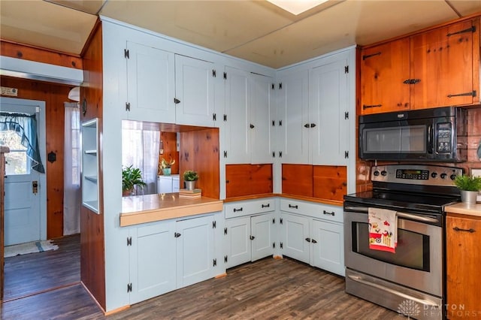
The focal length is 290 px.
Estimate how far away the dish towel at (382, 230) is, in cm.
247.7
